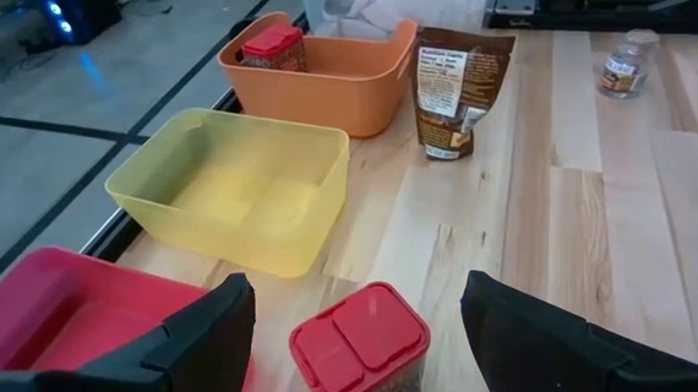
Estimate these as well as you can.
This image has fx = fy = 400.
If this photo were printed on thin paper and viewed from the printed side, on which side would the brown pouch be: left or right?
right
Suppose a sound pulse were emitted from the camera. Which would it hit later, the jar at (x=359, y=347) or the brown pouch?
the brown pouch
